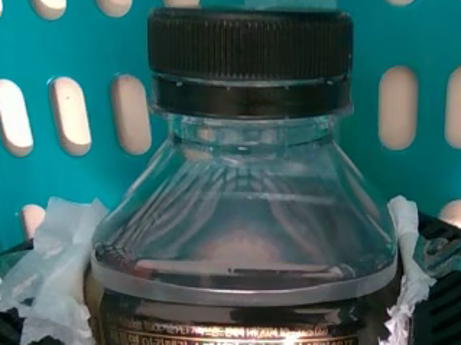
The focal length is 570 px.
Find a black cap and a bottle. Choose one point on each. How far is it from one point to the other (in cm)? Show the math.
Black cap: pixel (221, 64), depth: about 9.4 cm
Bottle: pixel (243, 280), depth: about 9.4 cm
Difference across the image: about 3.6 cm
Depth difference = 9.4 - 9.4 = 0.0 cm
Straight-line distance = sqrt(difference across the image^2 + depth difference^2) = sqrt(3.6^2 + 0.0^2) = 3.6 cm
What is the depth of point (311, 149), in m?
0.10
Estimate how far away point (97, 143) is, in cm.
16.4
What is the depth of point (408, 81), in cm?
15.0
